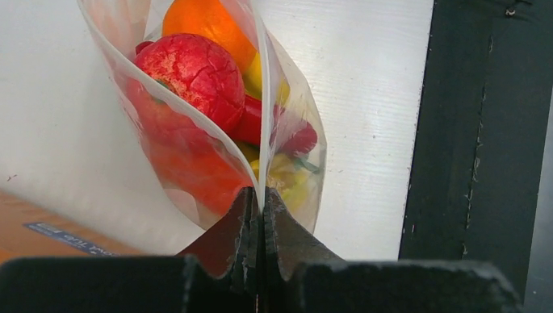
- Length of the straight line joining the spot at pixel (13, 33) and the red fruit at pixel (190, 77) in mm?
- About 315 mm.
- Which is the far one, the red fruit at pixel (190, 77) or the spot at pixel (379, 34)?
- The spot at pixel (379, 34).
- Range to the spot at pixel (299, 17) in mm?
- About 364 mm.
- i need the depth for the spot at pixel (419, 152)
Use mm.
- About 360 mm.
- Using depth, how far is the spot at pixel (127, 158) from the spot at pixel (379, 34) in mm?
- About 292 mm.
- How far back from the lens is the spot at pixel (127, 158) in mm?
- About 358 mm.
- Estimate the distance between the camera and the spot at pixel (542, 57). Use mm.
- About 363 mm.
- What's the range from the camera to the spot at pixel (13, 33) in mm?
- About 363 mm.
